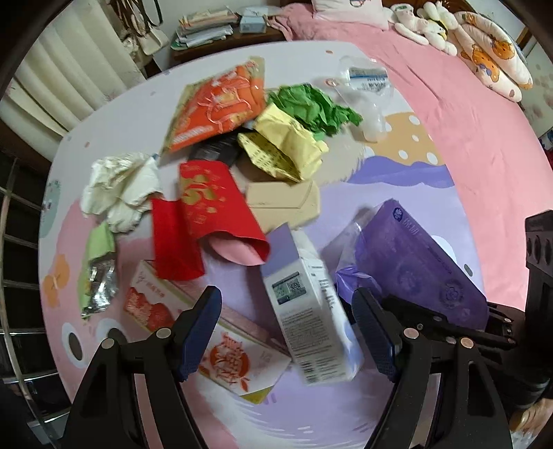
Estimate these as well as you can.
<question>Where along the depth axis is the beige box at (283, 204), counting from the camera in centimetres?</question>
<answer>The beige box at (283, 204) sits about 18.4 centimeters away.</answer>
<question>Quick one: depth of the orange packet at (221, 104) in centimetres?</question>
<answer>That's 19.0 centimeters.</answer>
<question>Does the gap between the lens and the round cartoon-print table at (397, 180) exceed 47 centimeters? True or false?</question>
<answer>False.</answer>
<question>Is the printed flat box at (228, 352) or is the crushed bottle at (366, 79) the farther one from the camera?</question>
<answer>The crushed bottle is the more distant one.</answer>
<question>Let me check the distance from the crushed bottle at (366, 79) to the printed flat box at (228, 352). [centimetres]</question>
<answer>Roughly 33.0 centimeters.</answer>
